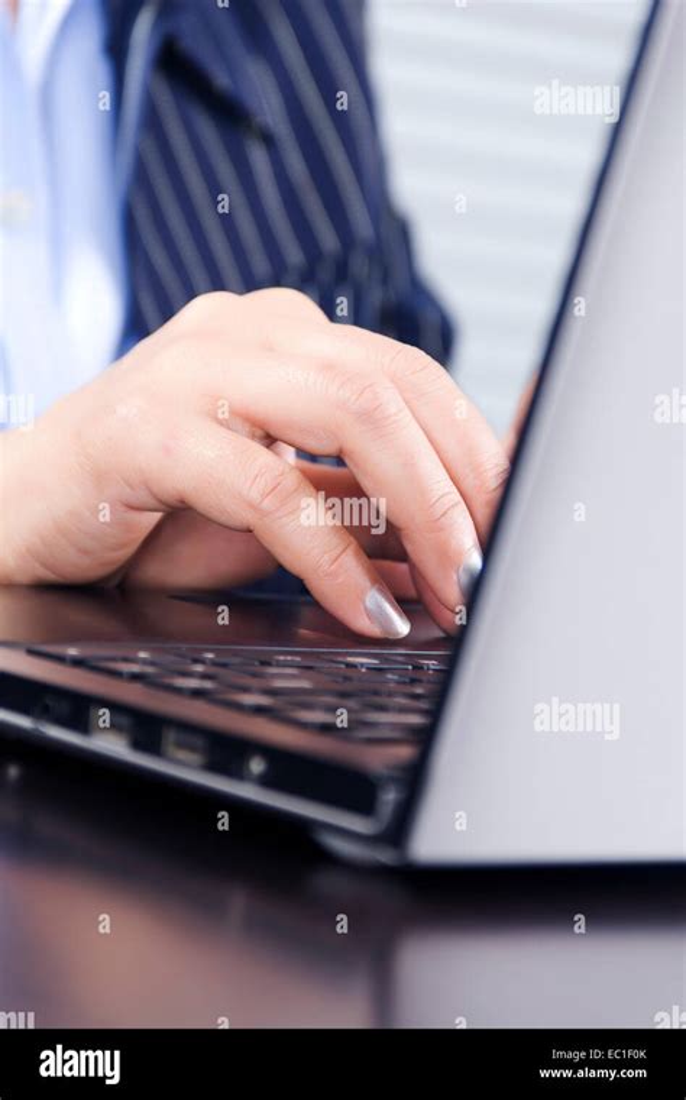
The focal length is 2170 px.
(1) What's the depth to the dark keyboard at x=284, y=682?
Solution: 0.644 meters
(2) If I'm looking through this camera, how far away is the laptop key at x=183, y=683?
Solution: 0.637 meters
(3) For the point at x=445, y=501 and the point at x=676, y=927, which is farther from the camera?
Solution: the point at x=445, y=501
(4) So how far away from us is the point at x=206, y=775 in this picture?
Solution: 0.569 meters
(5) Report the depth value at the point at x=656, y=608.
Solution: 0.516 meters
